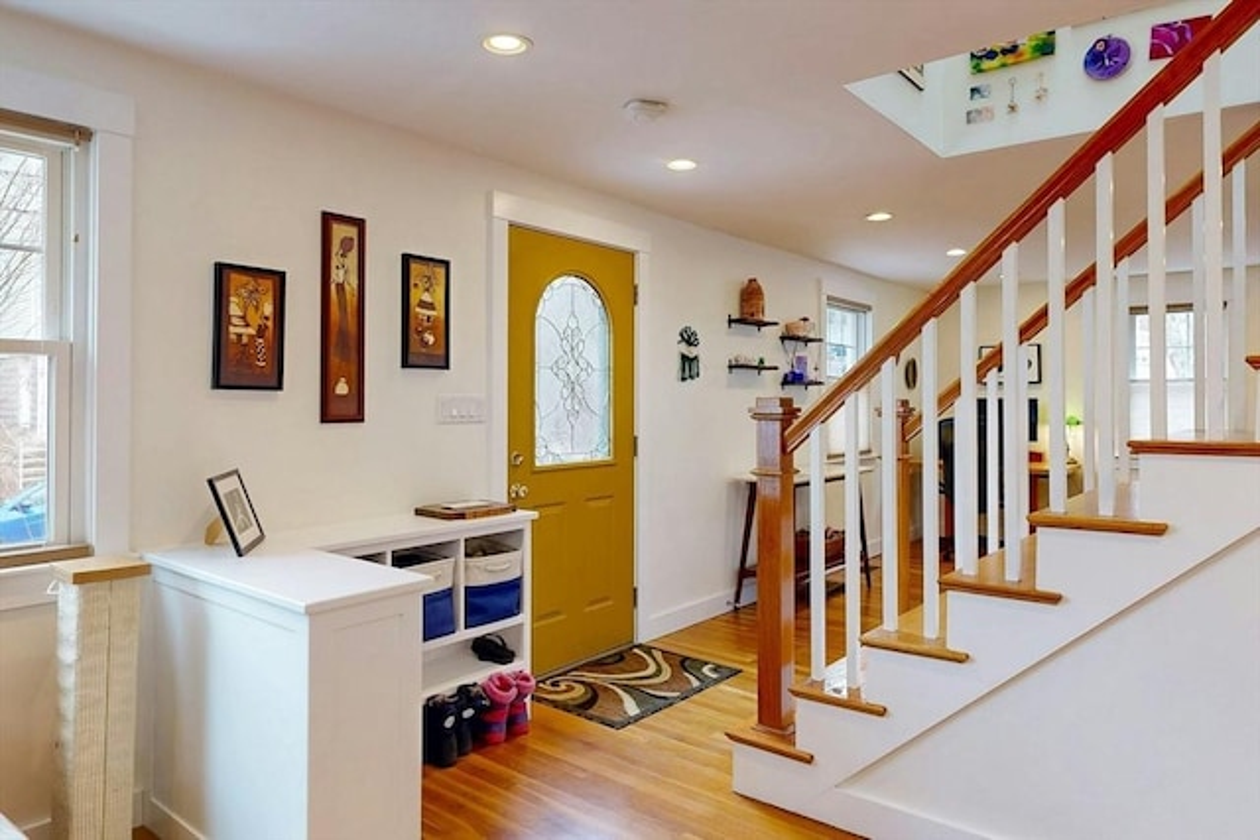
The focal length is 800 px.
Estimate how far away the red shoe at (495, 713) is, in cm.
297.3
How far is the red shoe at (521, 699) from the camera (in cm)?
307.2
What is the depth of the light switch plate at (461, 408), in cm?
331.2
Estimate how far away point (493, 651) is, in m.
3.193
